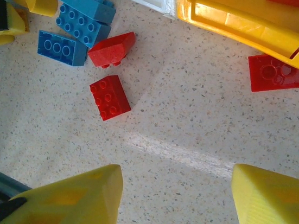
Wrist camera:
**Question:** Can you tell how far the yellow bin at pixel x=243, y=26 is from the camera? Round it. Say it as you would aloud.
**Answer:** seven inches

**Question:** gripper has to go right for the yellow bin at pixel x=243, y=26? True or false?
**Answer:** true

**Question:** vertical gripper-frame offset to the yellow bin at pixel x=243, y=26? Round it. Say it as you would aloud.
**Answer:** two inches up

